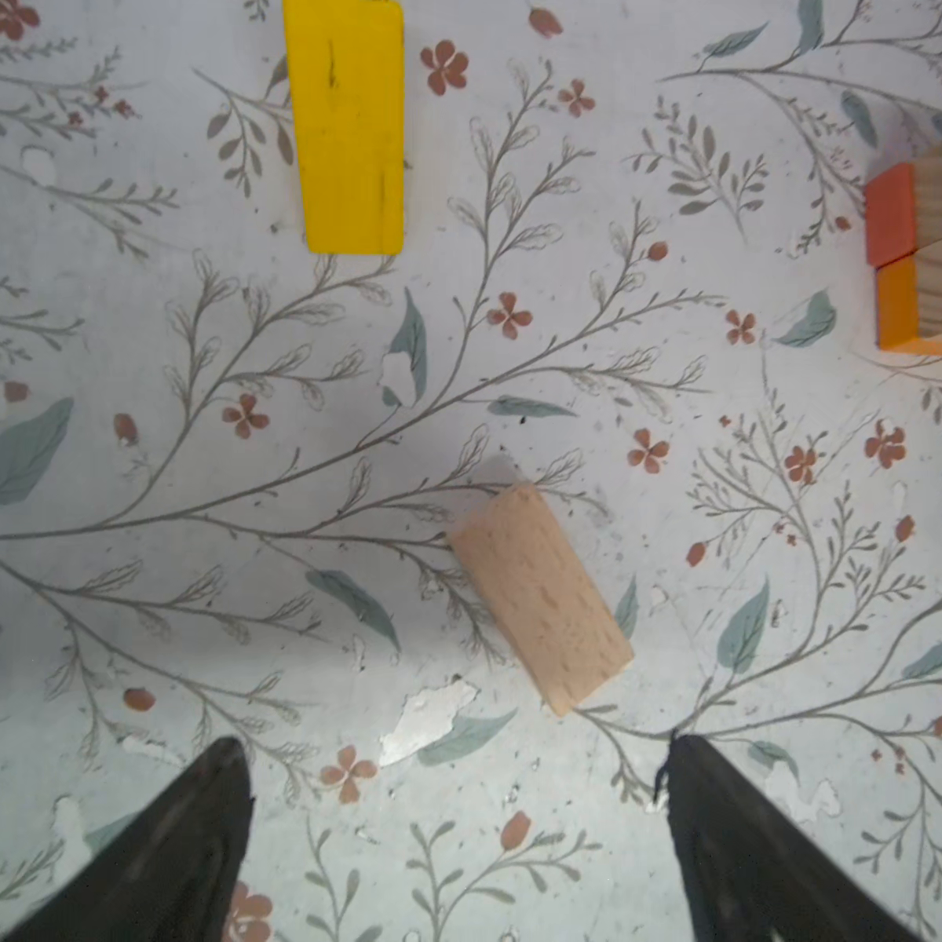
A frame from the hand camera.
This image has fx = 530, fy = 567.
Input: To bring the tan block @ <538, 599> into the middle of the view after focusing on the yellow block @ <346, 122>, should I tell the operator to pan right or left? Format: JSON
Output: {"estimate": "right"}
Input: From the camera's view, which of right or left makes the statement 'the tan block @ <538, 599> lies to the ___ of the yellow block @ <346, 122>' untrue? Format: JSON
Output: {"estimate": "left"}
Input: If you index the photo as a matrix with rows counted from the top, does the tan block @ <538, 599> sit in an earlier row than the yellow block @ <346, 122>? Format: JSON
Output: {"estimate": "no"}
